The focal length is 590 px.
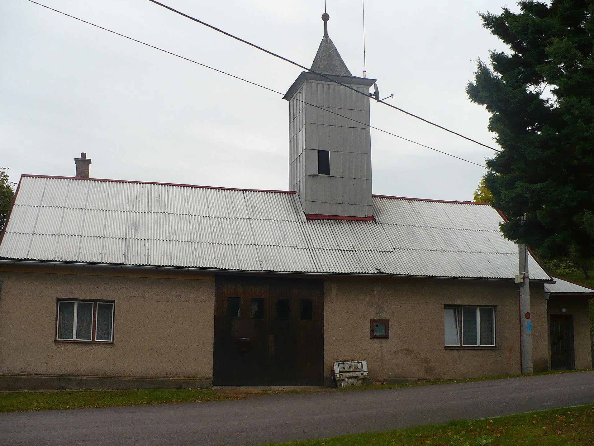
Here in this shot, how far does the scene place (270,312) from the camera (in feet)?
52.0

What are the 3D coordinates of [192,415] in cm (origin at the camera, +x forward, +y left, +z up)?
(1119, 200, -367)

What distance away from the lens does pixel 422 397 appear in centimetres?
1301

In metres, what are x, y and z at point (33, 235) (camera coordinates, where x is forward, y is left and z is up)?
(15.28, 6.86, -0.33)

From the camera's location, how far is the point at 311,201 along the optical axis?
19.2 meters

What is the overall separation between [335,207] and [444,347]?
5619 millimetres

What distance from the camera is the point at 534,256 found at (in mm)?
19999

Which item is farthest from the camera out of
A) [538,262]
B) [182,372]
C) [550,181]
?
[538,262]

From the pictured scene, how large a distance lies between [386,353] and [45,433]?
31.6ft

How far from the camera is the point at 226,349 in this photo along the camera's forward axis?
15423 mm

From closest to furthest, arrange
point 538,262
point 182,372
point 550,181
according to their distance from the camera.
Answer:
point 550,181 → point 182,372 → point 538,262

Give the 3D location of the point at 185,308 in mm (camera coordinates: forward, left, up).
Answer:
(15280, 2902, -2213)

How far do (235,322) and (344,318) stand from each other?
302cm

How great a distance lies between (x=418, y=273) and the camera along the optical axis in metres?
16.8

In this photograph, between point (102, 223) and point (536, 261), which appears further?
point (536, 261)

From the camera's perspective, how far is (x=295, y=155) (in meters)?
20.9

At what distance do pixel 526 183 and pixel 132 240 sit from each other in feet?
33.9

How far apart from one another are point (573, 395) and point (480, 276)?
17.4ft

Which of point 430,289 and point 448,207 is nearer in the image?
point 430,289

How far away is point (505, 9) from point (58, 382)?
510 inches

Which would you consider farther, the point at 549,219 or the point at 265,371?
the point at 265,371

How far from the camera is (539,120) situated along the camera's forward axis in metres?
10.0

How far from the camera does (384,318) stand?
16.6 m
